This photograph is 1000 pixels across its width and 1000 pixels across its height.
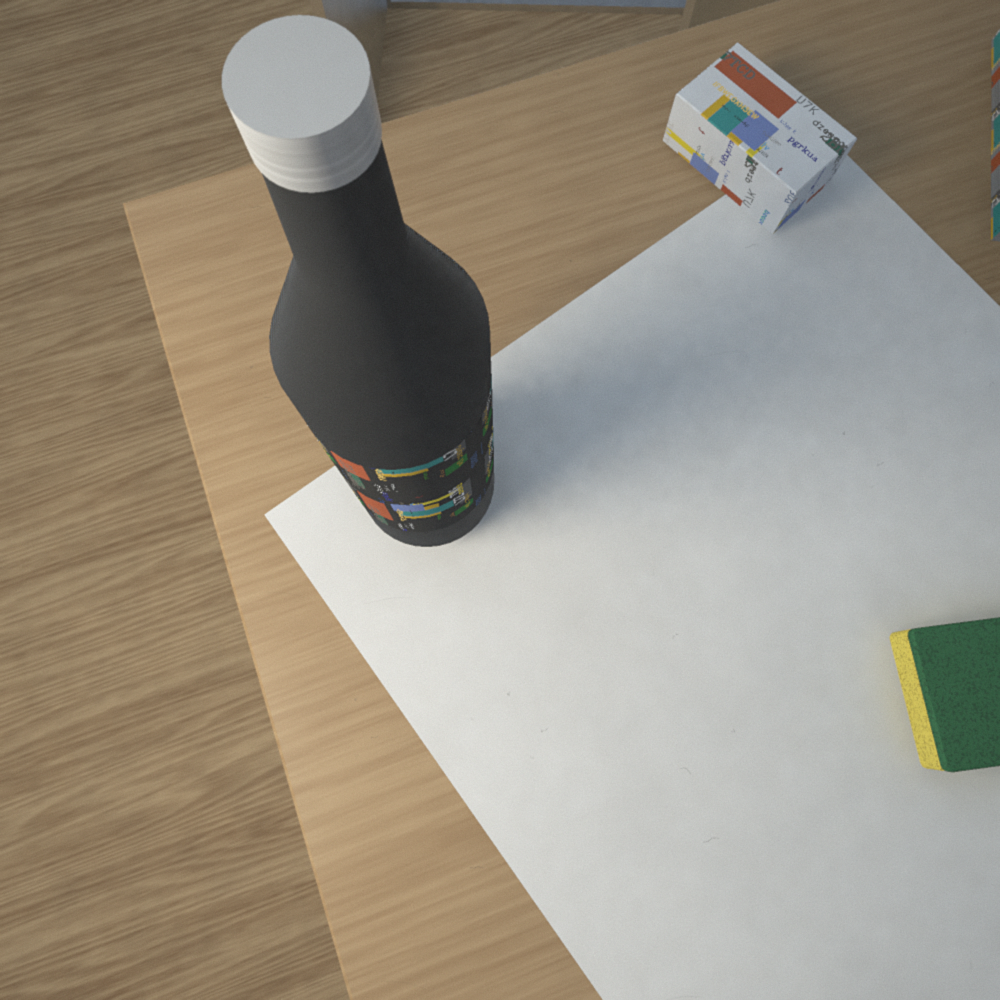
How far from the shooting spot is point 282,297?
24.4 cm

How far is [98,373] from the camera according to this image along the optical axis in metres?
1.166

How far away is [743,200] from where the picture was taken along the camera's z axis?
0.489m

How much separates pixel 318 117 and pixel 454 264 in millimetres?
107

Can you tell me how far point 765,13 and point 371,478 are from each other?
0.454 meters

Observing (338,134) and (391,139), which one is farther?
(391,139)

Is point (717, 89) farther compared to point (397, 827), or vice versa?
point (717, 89)

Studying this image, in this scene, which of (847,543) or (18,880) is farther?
(18,880)

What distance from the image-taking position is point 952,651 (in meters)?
0.401

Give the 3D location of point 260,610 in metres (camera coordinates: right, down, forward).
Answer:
(-0.132, 0.061, 0.434)

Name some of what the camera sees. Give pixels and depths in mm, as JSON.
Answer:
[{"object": "box", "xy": [756, 137], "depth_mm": 461}]

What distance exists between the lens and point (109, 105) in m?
1.284

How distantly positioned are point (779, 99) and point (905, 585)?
292 mm

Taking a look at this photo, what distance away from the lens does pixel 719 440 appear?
0.458 metres

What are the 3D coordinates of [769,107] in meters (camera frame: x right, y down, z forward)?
(0.159, -0.232, 0.466)

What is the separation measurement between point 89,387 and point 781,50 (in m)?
1.022

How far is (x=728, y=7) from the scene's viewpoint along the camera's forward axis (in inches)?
43.05

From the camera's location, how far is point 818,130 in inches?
18.19
